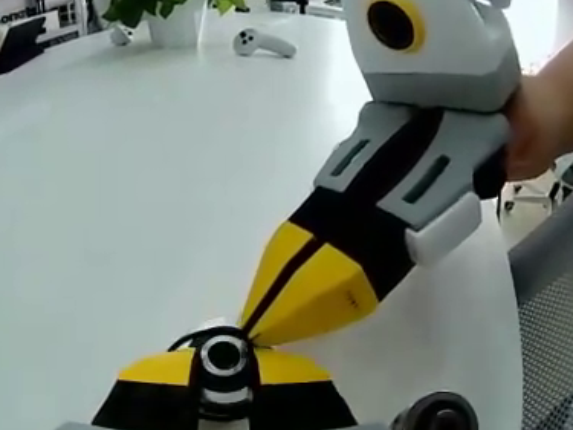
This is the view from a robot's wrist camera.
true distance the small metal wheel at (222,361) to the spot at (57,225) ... 16cm
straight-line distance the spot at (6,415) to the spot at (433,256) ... 20cm
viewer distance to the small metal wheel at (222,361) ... 12cm
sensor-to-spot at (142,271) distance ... 17cm
